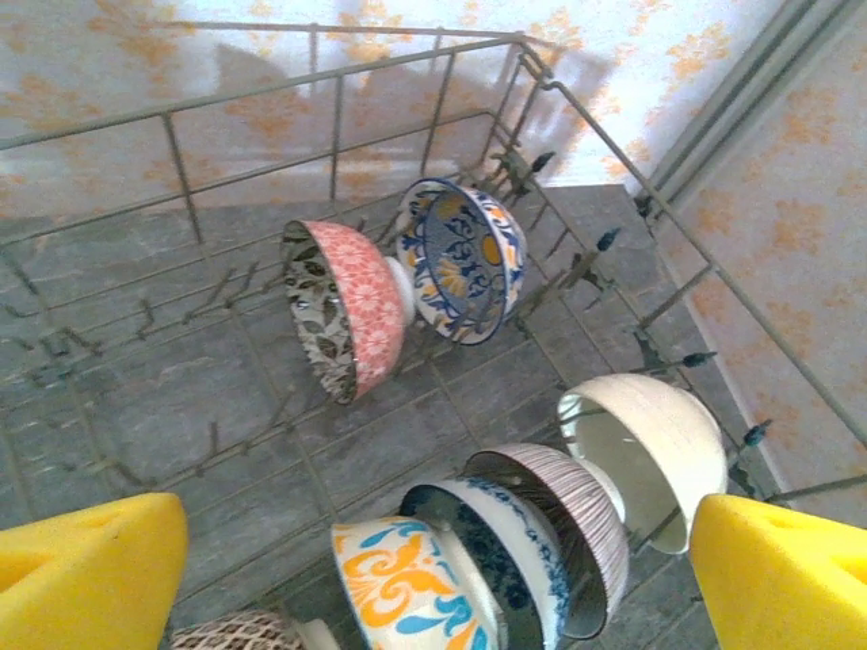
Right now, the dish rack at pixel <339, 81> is 0.37m from the gripper tips.
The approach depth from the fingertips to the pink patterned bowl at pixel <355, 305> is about 0.19m.
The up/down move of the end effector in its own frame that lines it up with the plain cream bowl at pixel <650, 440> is 0.11m down.
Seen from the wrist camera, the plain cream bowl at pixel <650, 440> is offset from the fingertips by 0.11m to the right.
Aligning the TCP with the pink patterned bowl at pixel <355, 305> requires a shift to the left.
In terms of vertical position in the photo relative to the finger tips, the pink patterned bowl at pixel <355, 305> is further up.
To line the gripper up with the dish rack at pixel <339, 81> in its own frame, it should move 0.07m to the left and 0.06m up.
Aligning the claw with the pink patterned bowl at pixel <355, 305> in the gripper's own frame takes 0.04m to the left and 0.04m down.
